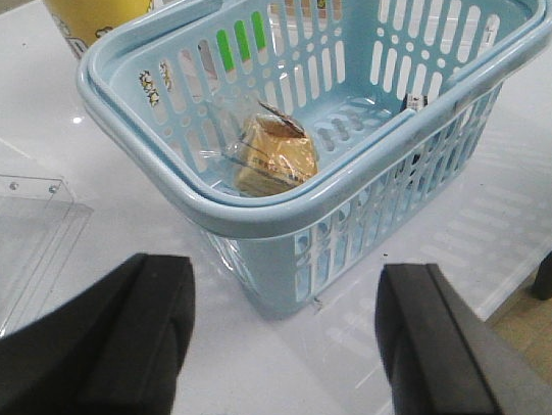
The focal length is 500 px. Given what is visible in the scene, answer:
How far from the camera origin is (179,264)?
4.29 inches

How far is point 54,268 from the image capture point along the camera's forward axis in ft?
1.580

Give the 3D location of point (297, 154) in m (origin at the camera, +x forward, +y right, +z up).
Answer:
(0.460, 0.020, 0.049)

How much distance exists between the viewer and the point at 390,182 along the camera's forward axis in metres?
0.367

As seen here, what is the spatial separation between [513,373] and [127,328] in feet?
0.207

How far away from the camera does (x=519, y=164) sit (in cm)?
49.7

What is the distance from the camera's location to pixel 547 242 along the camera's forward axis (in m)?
0.443

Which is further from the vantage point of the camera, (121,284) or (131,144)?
(131,144)

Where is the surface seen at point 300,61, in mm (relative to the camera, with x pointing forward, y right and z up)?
(499, 25, 147)

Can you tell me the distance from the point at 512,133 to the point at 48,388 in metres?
0.541

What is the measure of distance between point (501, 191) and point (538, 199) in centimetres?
3.3

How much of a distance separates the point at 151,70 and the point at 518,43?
27.1cm

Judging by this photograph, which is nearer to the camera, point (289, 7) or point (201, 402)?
point (201, 402)

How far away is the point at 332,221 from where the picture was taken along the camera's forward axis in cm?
33.7

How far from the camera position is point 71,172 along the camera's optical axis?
1.822 ft

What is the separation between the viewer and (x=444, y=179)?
18.12 inches

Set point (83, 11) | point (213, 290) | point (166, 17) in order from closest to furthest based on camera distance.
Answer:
point (166, 17) < point (213, 290) < point (83, 11)

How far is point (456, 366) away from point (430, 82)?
44.0 centimetres

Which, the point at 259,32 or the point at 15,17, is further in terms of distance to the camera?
the point at 15,17

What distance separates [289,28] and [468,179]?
0.230 metres

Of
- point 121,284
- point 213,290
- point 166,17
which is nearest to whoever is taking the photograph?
point 121,284

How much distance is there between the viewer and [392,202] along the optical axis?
0.412m

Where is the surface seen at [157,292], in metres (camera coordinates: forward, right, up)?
(0.099, -0.023, -0.016)
